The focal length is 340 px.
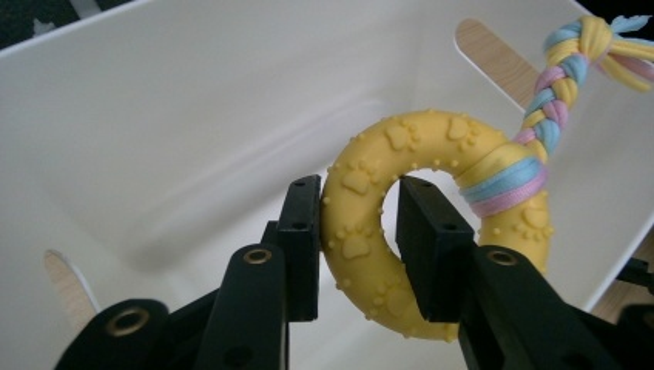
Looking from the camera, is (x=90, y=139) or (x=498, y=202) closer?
(x=498, y=202)

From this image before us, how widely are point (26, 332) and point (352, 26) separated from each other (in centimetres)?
22.5

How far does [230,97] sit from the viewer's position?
8.00 inches

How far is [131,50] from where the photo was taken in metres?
0.14

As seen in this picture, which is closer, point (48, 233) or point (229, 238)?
point (48, 233)

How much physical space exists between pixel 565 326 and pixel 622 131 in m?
0.17

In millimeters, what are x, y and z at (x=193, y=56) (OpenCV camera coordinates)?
(-66, -64, 164)

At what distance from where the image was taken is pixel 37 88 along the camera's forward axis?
0.12 metres

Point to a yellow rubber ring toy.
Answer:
[363, 232]

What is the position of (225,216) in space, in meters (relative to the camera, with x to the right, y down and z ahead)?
(-0.074, 0.023, 0.244)

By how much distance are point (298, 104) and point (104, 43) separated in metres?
0.14

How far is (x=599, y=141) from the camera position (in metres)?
0.18

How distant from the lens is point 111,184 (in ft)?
0.59

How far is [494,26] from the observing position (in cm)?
20.2

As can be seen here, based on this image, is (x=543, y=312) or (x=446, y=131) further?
(x=446, y=131)

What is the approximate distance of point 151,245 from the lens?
0.22 meters

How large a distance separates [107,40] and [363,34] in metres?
0.16

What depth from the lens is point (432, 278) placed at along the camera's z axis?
7.4cm
